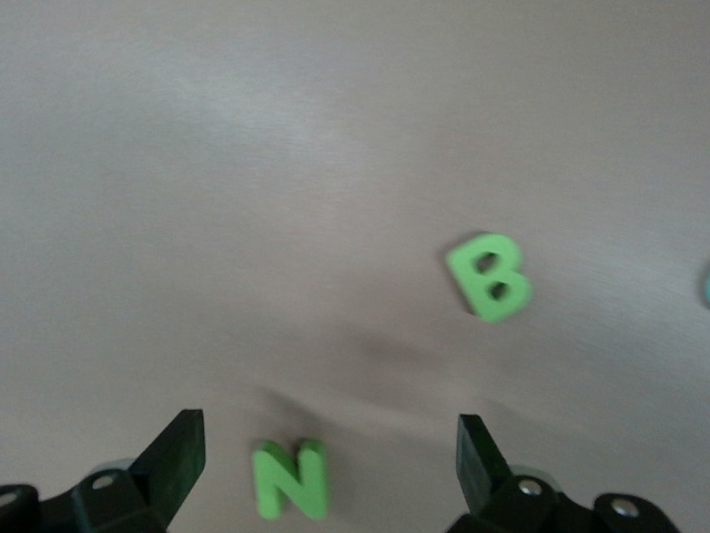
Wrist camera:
the camera and the surface at 247,341 less than 100 millimeters apart? -> nope
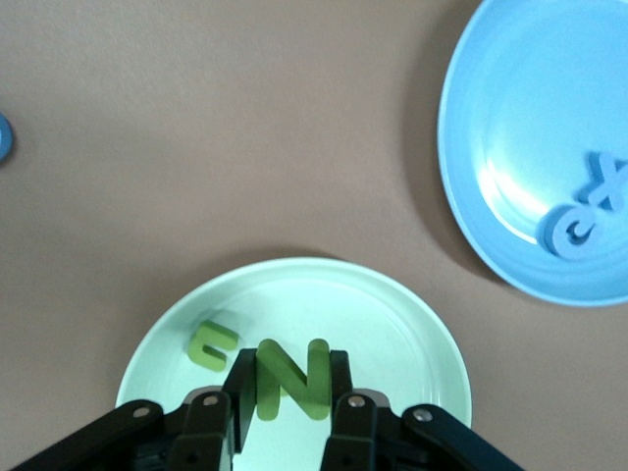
the camera and the surface at 235,291 less than 320 millimeters apart? -> yep
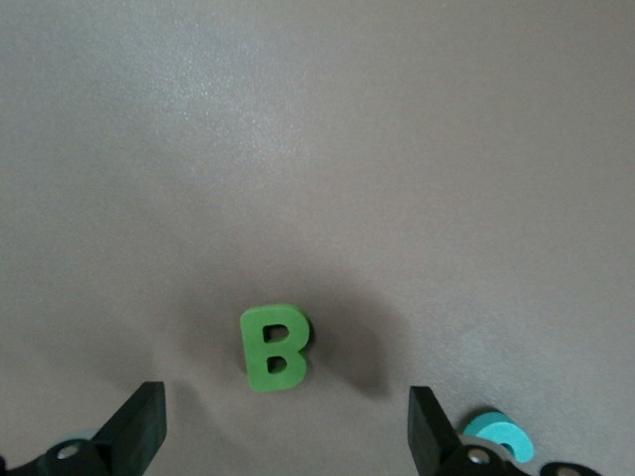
the camera and the surface at 58,183 less than 300 millimeters apart? -> yep
